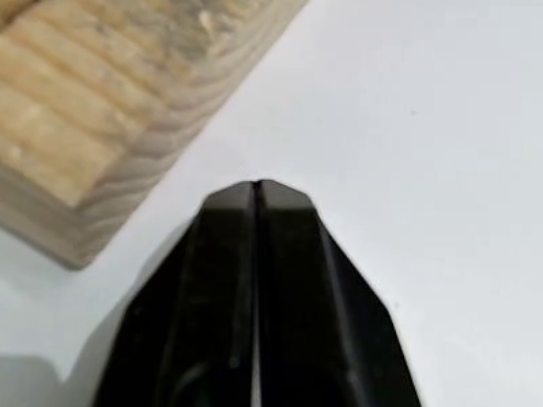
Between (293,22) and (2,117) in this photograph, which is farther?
(293,22)

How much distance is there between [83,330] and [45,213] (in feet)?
0.08

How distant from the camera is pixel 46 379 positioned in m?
0.08

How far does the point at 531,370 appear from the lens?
0.10 m

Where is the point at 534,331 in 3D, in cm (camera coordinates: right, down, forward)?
(6.0, 2.9, 10.2)

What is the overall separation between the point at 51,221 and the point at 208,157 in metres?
0.04

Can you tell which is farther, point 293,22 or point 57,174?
point 293,22

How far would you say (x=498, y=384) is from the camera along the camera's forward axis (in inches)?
3.69

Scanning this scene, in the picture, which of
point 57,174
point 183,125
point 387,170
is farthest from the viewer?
point 387,170

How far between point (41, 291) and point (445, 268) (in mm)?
91

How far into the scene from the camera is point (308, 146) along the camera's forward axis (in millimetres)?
111

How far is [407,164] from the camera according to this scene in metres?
0.12

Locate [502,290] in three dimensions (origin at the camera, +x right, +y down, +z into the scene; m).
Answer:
(0.055, 0.021, 0.105)

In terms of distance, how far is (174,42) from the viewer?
0.08 metres

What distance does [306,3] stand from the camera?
0.14m

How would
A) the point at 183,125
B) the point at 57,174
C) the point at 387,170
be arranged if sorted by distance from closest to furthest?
1. the point at 57,174
2. the point at 183,125
3. the point at 387,170

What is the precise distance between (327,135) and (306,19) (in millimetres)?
47

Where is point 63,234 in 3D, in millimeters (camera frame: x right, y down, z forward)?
(-39, 6, 75)

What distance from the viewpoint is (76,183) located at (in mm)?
66

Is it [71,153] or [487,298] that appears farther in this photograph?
[487,298]

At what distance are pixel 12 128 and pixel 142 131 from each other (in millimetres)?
21

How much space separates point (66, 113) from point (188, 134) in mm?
30

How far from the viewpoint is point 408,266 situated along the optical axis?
10.2cm
